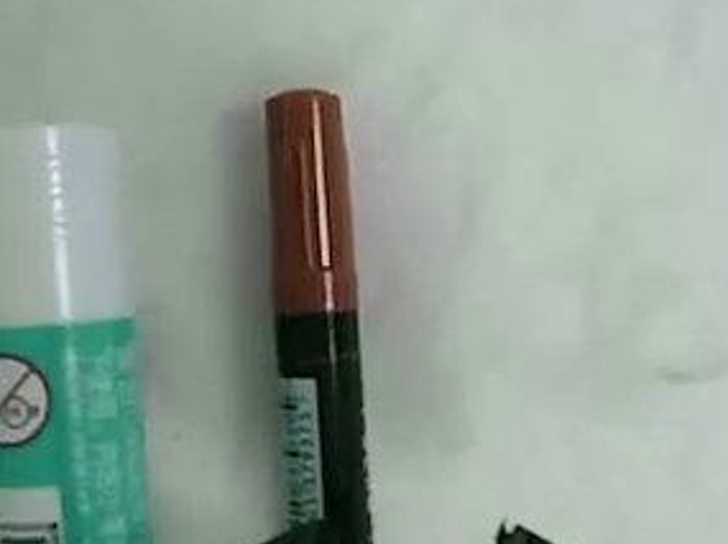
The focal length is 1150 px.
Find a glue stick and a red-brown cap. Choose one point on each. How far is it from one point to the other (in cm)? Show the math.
Glue stick: at (42, 305), depth ≈ 12.6 cm
Red-brown cap: at (315, 266), depth ≈ 13.7 cm
Difference in the image plane ≈ 2.9 cm
Depth difference = 13.7 − 12.6 = 1.1 cm
Total distance = √(difference in the image plane² + depth difference²) = √(2.9² + 1.1²) = 3.1 cm
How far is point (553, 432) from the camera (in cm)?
15.0
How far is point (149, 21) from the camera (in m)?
0.14
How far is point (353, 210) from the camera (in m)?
0.14
